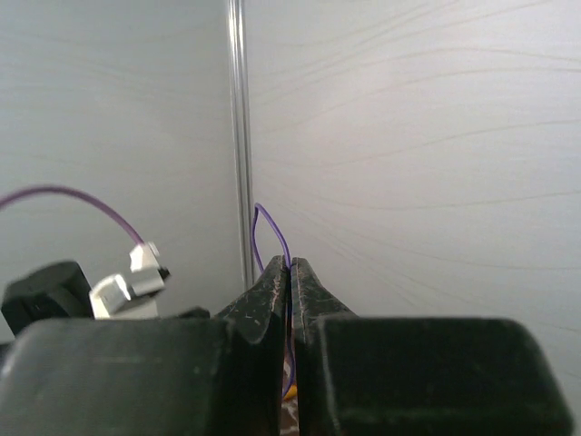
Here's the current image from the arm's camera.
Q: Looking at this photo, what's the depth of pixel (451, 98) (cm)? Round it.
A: 58 centimeters
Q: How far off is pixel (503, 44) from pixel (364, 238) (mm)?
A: 422 millimeters
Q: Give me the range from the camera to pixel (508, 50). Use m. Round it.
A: 0.51 meters
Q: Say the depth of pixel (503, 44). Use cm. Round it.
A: 51 centimeters
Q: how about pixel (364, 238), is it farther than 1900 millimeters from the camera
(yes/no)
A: No
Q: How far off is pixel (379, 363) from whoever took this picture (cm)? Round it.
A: 3 centimeters
